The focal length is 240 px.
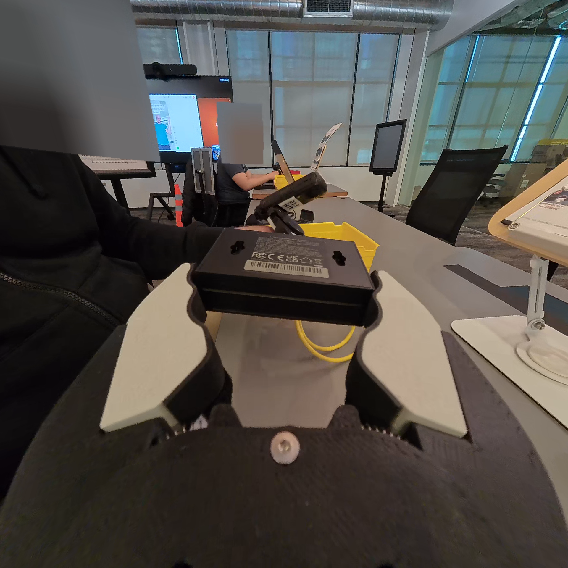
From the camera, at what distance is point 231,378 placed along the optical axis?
1.082 ft

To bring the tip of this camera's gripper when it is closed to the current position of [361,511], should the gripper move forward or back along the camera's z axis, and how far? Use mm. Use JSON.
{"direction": "back", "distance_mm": 102}

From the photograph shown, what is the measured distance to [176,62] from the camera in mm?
3911

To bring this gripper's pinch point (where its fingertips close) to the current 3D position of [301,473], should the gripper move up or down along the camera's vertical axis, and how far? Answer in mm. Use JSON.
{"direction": "down", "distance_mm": 46}

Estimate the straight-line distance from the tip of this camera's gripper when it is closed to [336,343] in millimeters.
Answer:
280

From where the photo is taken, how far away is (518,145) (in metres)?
4.694

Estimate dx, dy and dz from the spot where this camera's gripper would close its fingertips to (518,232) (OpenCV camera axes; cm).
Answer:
(32.6, -6.2, 18.9)

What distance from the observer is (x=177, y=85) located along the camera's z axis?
2.956 m

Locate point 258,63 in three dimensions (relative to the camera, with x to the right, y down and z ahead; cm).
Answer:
(-43.1, -375.6, 406.4)

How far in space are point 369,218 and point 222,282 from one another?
3.988ft

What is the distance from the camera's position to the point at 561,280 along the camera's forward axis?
6.633 feet

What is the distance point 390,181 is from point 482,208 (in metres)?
1.724

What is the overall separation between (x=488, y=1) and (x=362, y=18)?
4.871 ft

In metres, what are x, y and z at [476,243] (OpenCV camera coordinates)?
(2.309, -0.480, 2.855)

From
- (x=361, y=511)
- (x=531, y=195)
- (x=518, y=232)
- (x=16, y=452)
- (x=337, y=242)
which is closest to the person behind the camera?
(x=361, y=511)

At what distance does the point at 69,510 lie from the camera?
44mm

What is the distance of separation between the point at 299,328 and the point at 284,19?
4.817 meters

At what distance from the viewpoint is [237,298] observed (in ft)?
0.379

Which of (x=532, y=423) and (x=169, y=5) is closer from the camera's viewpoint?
(x=532, y=423)

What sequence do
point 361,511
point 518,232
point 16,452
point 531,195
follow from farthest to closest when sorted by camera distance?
1. point 531,195
2. point 518,232
3. point 16,452
4. point 361,511

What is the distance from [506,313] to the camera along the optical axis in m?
0.453

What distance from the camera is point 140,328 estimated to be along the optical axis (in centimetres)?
8.2

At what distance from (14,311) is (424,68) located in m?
5.829

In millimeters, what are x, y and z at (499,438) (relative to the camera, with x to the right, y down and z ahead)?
(50, 36, 55)

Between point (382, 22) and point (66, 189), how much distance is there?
16.829 ft

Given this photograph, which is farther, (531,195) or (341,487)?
(531,195)

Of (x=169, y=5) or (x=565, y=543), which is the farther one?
(x=169, y=5)
